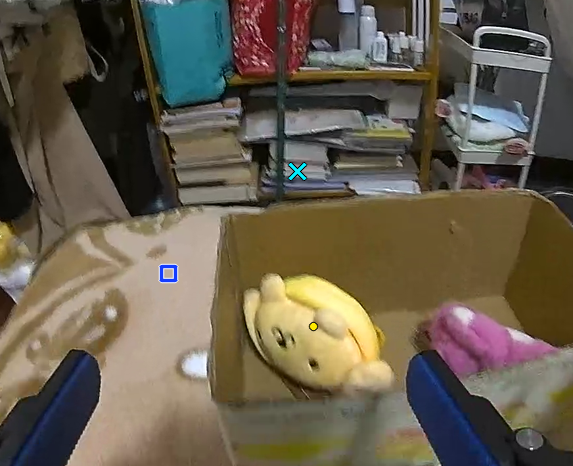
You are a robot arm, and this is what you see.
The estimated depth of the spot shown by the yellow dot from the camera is 225 mm.
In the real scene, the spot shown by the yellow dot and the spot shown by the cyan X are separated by 837 mm, point to point.
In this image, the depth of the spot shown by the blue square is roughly 381 mm.
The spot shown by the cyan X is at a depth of 1035 mm.
